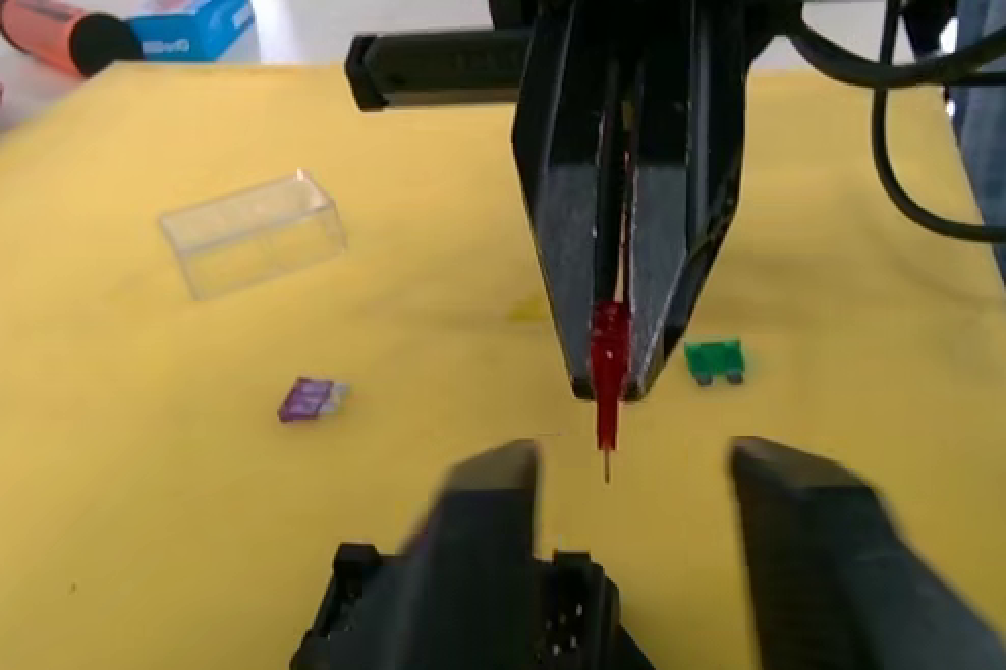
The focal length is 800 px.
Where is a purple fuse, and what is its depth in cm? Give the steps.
Position in the image: (316, 398)
Opposite edges: (284, 401), (345, 393)
Size in the image = √((345 - 284)² + (401 - 393)²) = 62 px
Physical size ≈ 1.9 cm
Depth = focal length · physical size / size in the image = 800 · 1.9 / 62 = 24.5 cm
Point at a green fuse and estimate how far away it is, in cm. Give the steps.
Position in the image: (709, 361)
Opposite edges: (690, 365), (744, 361)
Size in the image = √((744 - 690)² + (365 - 361)²) = 54 px
Physical size ≈ 1.8 cm
Depth = focal length · physical size / size in the image = 800 · 1.8 / 54 = 26.7 cm
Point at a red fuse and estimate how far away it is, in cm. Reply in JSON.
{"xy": [609, 326], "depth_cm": 9.8}
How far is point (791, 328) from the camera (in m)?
0.272
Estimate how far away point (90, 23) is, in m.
0.545
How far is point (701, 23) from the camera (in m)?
0.120
